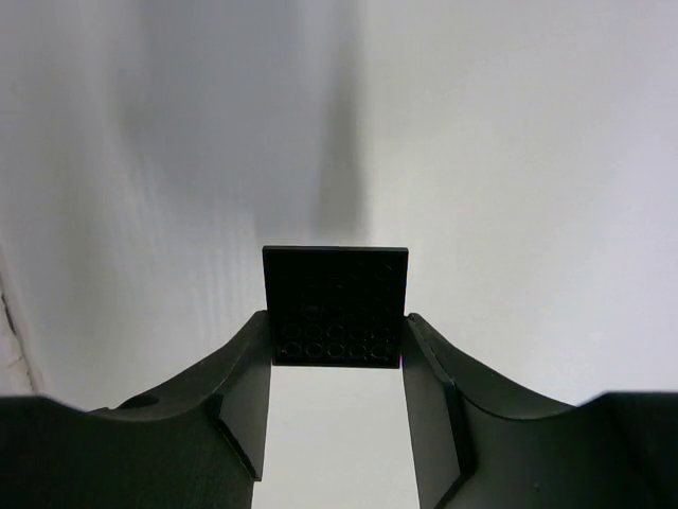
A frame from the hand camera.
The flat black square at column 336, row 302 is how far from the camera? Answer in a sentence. The estimated depth of the flat black square at column 336, row 302 from the camera is 0.141 metres.
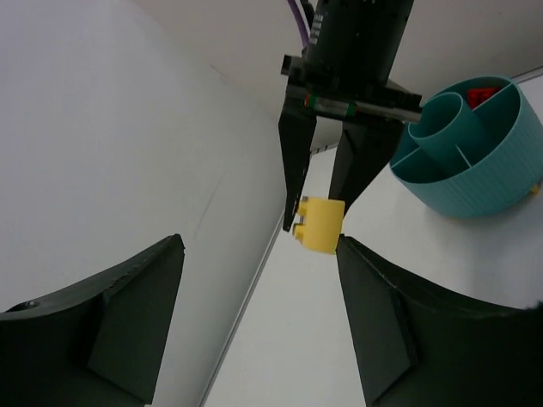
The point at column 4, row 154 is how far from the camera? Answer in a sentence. The estimated depth of the point at column 4, row 154 from the camera is 0.554 metres.
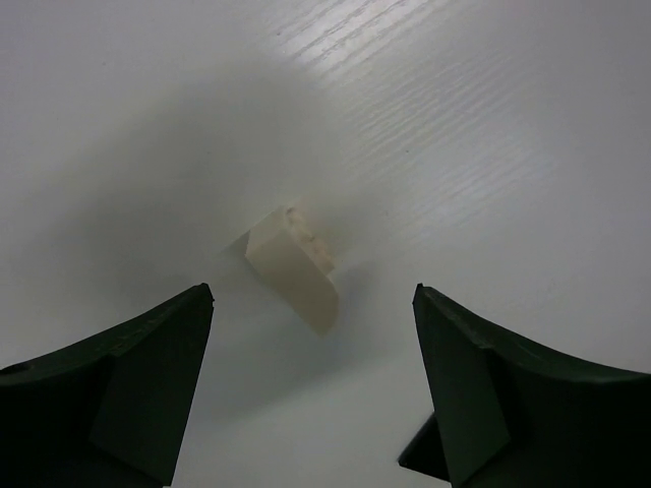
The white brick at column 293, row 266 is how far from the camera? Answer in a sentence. The estimated depth of the white brick at column 293, row 266 from the camera is 0.153 metres.
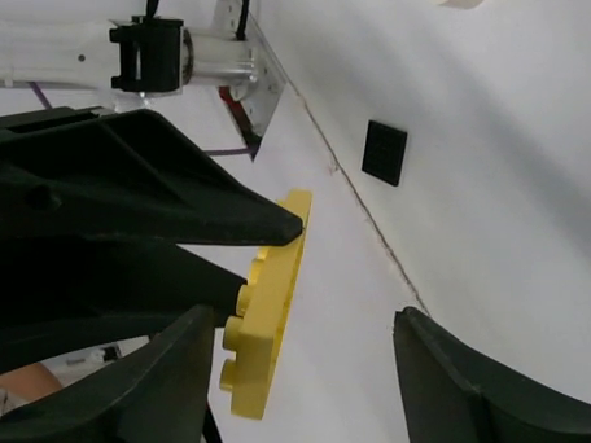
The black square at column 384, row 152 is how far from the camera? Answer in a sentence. The estimated depth of the black square at column 384, row 152 from the camera is 0.447 metres.
